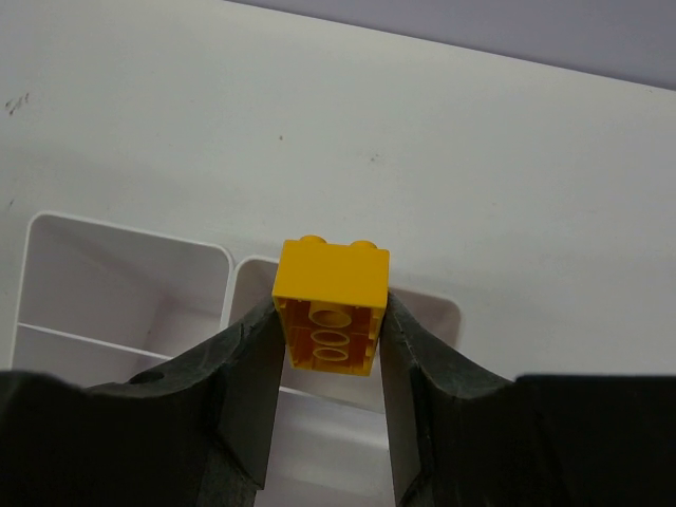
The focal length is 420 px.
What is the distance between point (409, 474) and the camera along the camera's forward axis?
0.240 feet

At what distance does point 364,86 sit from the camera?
0.376 metres

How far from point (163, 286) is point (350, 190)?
15.8 centimetres

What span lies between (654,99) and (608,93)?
40mm

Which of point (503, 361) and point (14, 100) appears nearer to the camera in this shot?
point (503, 361)

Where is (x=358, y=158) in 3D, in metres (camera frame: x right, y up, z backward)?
(0.010, 0.078, -0.348)

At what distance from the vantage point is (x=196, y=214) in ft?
1.082

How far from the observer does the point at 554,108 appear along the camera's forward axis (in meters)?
0.367

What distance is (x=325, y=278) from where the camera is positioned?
0.123 meters

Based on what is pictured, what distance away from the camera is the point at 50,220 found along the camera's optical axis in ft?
0.604

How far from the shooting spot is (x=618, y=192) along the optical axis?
0.337 meters

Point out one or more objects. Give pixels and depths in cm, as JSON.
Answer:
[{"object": "yellow lego", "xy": [331, 306], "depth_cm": 12.4}]

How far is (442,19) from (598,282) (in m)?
0.262

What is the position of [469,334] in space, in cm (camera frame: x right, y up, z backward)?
(8.8, -5.9, -29.6)

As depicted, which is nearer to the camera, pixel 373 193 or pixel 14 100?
pixel 373 193

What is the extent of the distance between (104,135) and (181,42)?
0.119 m

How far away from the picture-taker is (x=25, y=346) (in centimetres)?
18.9

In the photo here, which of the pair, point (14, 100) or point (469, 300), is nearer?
point (469, 300)
